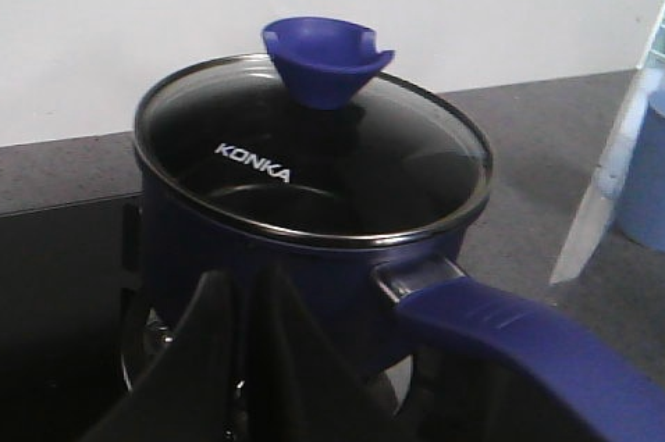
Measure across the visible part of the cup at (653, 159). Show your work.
Physical size: about 11.5 cm
Opposite edges: (653, 92), (653, 248)
Apparent size = 248 - 92 = 156 px
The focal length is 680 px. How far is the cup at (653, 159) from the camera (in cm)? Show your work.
Distance from the camera = focal length * physical size / apparent size = 680 * 11.5 / 156 = 50.1 cm
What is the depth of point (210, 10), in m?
0.567
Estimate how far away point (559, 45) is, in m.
0.750
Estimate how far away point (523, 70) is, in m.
0.748
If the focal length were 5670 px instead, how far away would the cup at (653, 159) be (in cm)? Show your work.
Distance from the camera = focal length * physical size / apparent size = 5670 * 11.5 / 156 = 418.0 cm
